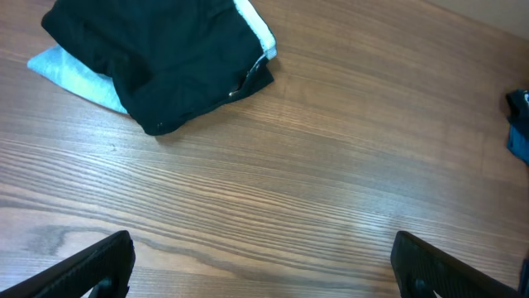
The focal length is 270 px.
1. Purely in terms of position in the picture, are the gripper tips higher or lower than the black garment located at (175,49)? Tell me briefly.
In the picture, the gripper tips appear lower than the black garment located at (175,49).
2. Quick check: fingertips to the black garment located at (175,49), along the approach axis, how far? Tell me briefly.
Roughly 13.7 in.
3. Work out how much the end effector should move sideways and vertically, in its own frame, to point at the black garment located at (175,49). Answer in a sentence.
You'd move 5.2 in left and 1.2 in up.
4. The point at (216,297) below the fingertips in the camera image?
Yes.
